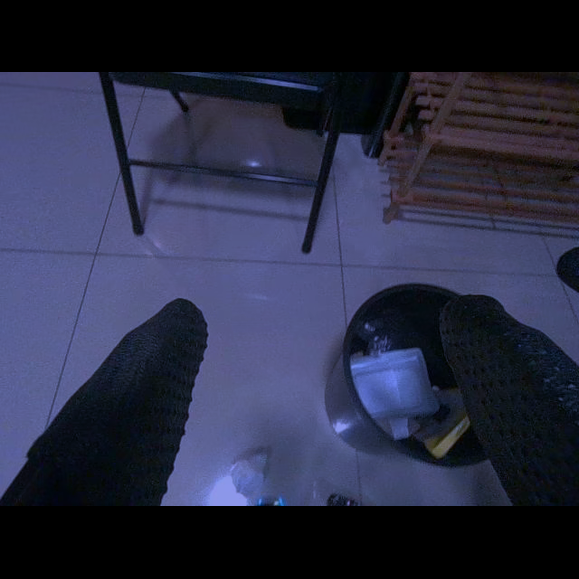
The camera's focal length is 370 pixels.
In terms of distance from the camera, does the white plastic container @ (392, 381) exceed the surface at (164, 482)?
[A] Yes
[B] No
[A] Yes
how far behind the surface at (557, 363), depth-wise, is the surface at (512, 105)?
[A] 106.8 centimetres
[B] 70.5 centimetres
[B] 70.5 centimetres
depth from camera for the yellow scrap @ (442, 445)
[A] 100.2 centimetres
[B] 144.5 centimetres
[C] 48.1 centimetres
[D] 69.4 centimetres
[C] 48.1 centimetres
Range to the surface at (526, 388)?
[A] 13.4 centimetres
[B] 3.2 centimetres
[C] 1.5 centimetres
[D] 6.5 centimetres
[D] 6.5 centimetres
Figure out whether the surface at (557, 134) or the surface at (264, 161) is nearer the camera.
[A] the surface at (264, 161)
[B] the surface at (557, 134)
[B] the surface at (557, 134)
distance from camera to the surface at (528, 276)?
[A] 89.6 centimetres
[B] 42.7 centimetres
[A] 89.6 centimetres
